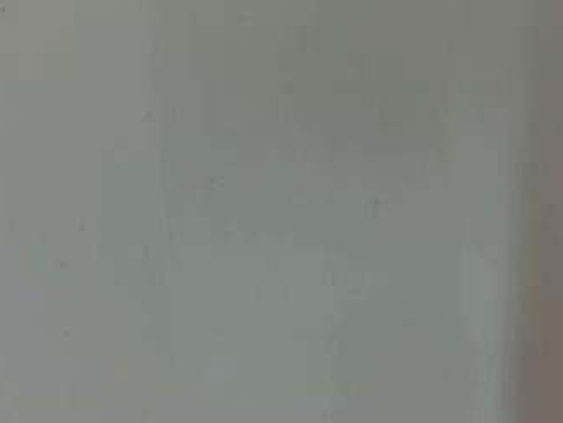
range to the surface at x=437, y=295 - 236 mm
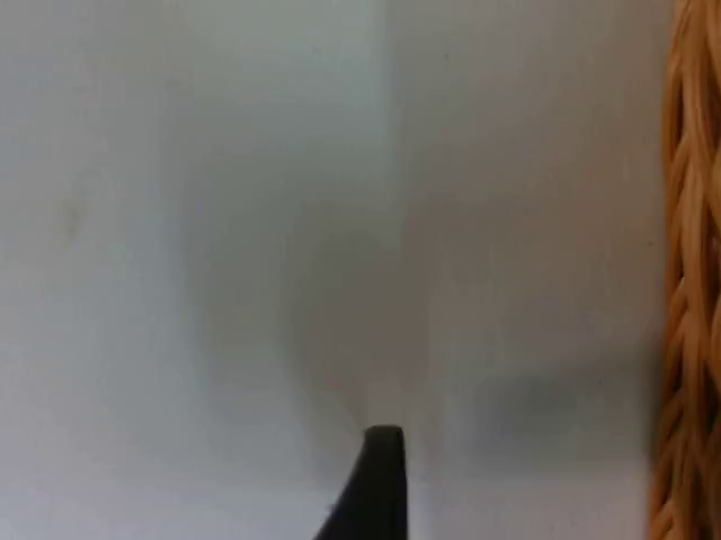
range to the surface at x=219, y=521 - 129 mm
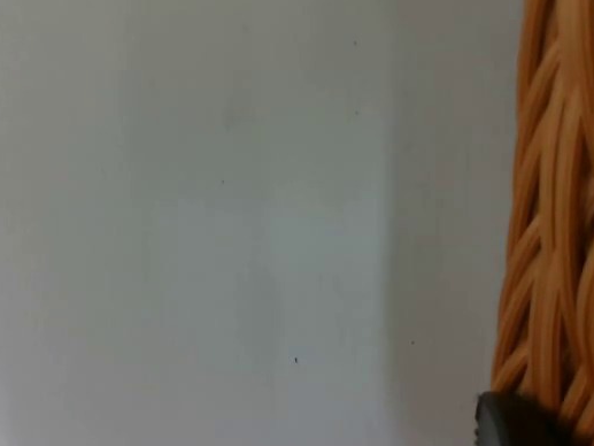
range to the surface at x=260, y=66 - 218 mm
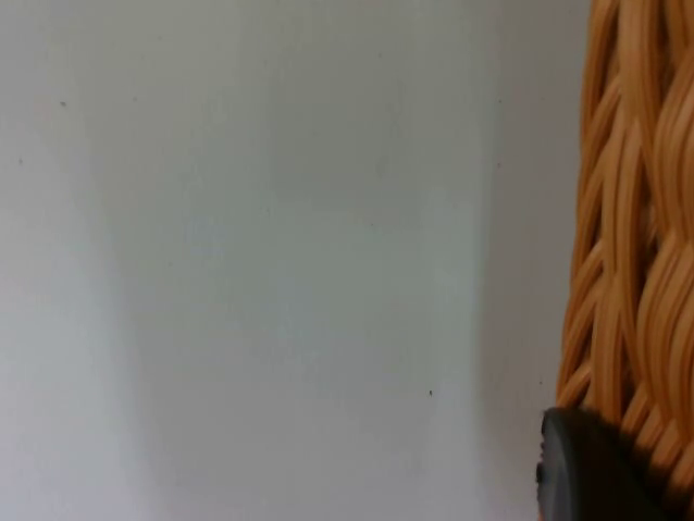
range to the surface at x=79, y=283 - 200 mm
